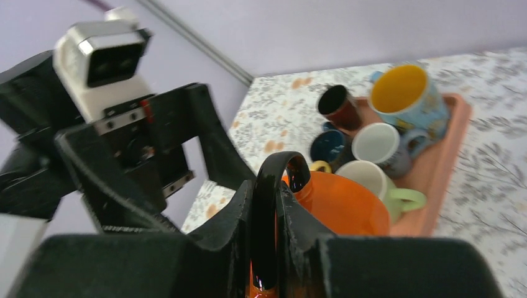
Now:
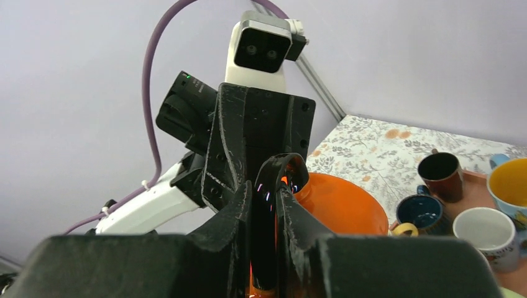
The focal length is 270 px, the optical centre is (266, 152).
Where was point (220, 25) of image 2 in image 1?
[82, 13]
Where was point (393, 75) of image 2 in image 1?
[276, 24]
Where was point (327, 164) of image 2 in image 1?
[248, 132]
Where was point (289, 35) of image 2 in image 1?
moved
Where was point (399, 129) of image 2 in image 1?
[301, 77]
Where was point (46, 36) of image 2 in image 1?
out of view
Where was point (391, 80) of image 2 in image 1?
[276, 30]
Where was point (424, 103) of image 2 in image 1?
[312, 45]
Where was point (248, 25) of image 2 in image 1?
moved
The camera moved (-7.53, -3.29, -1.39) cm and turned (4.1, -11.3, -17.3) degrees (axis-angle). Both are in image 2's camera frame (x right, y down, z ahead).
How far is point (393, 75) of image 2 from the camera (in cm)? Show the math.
Match in image 1: (276, 24)
Lens distortion: small
Corrected for the turn = (276, 24) rotated by (-4.1, 11.3, 17.3) degrees = (364, 59)
Shift in x = 364 - 393 = -29 px
Pixels from centre = 364 - 266 = 98 px
Depth = (focal length · move right - pixels from centre · move ahead) / shift = (270 · (-7.53) - 98 · (-1.39)) / (-29) = (-2033.1 - (-136.22)) / (-29) = -1896.88 / (-29) = 65.4 cm
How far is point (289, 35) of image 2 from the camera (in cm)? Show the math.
Match in image 1: it moved, so can't triangulate
Depth by eye ≈ 21.6 cm
